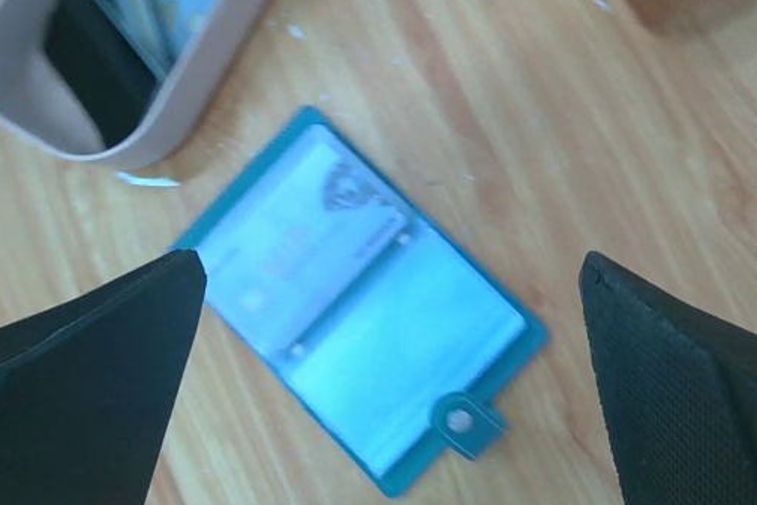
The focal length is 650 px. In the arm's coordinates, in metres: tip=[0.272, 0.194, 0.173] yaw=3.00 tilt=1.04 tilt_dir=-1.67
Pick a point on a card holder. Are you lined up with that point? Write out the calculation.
Card holder: pixel (377, 319)
Going straight down, the gripper lands at: (421, 281)
Gap right in the picture ~ -0.021 m
Gap up in the picture ~ -0.017 m
Picture right, in the arm's axes = (cos(yaw), sin(yaw)) = (cos(3.00), sin(3.00)) = (-0.990, 0.141)
Picture up, in the arm's axes = (-sin(yaw), cos(yaw)) = (-0.141, -0.990)
Move = gap right * picture right + gap up * picture up = -0.021 * (-0.990, 0.141) + (-0.017) * (-0.141, -0.990) = (0.023, 0.014) m
Goal = tip + move = (0.272, 0.194) + (0.023, 0.014) = (0.295, 0.208) m
Length of the move = sqrt(0.023**2 + 0.014**2) = 0.027 m
Lined up (within 0.02 m)? 0.027 >= 0.02, so no
